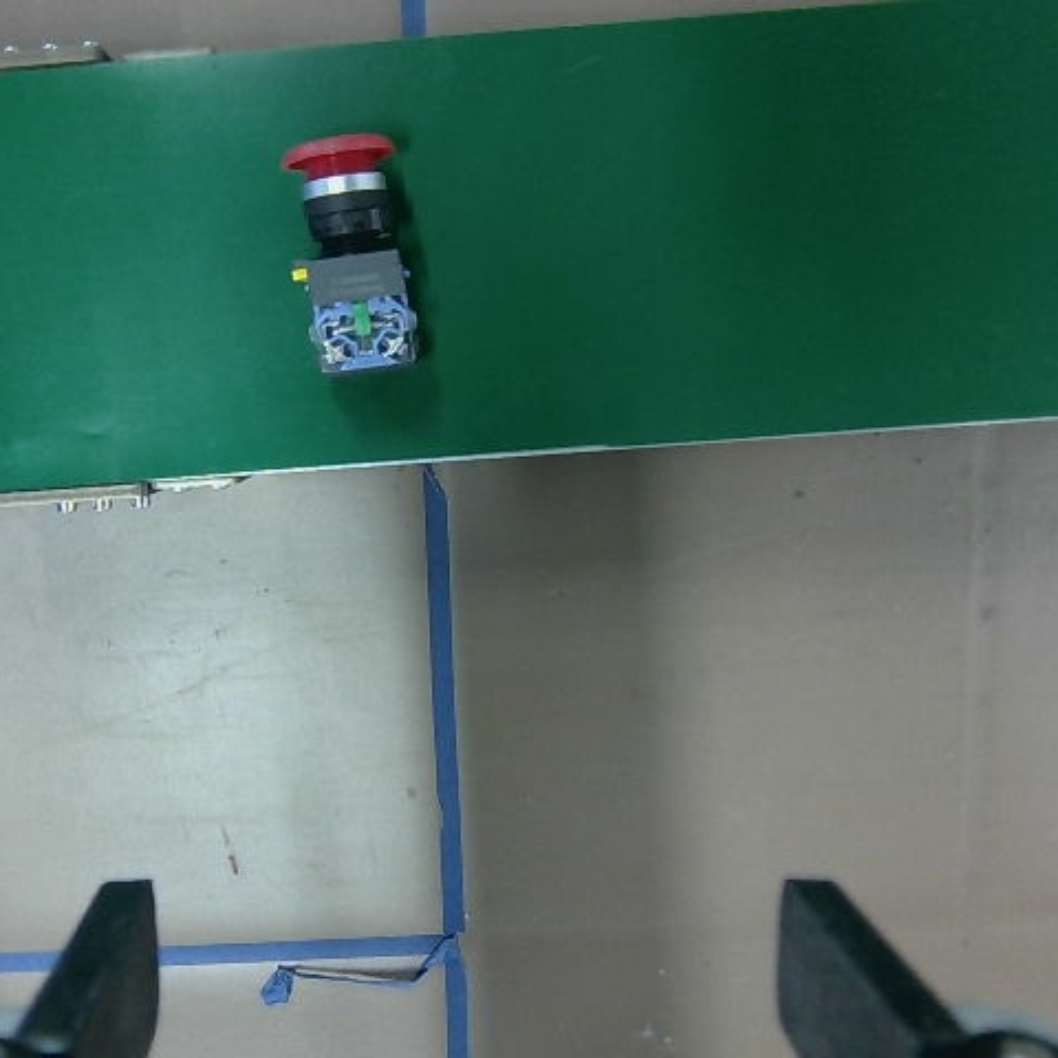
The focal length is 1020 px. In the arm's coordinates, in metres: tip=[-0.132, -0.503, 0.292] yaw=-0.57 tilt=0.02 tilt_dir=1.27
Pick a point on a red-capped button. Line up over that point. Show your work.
Red-capped button: at (355, 153)
Spot straight below the gripper: (434, 596)
Gap right in the image ≈ -0.027 m
Gap up in the image ≈ 0.173 m
Image right, in the arm's axes = (cos(yaw), sin(yaw)) = (cos(-0.57), sin(-0.57)) = (0.842, -0.540)
Image up, in the arm's axes = (-sin(yaw), cos(yaw)) = (0.540, 0.842)
Move = gap right × image right + gap up × image up = -0.027 × (0.842, -0.540) + 0.173 × (0.540, 0.842) = (0.071, 0.160) m
Goal = tip + move = (-0.132, -0.503) + (0.071, 0.160) = (-0.061, -0.343) m
Distance to move = √(0.071² + 0.160²) = 0.175 m
Lined up before moving (within 0.02 m)? 0.175 ≥ 0.02, so no
